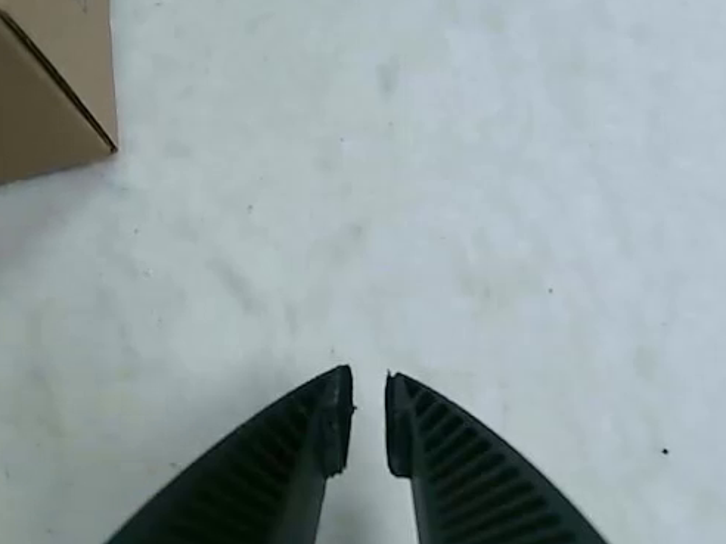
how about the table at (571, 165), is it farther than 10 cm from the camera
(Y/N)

Y

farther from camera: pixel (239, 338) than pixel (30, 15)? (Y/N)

Y

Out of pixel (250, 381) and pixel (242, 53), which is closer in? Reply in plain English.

Out of pixel (250, 381) and pixel (242, 53), closest to the camera is pixel (250, 381).

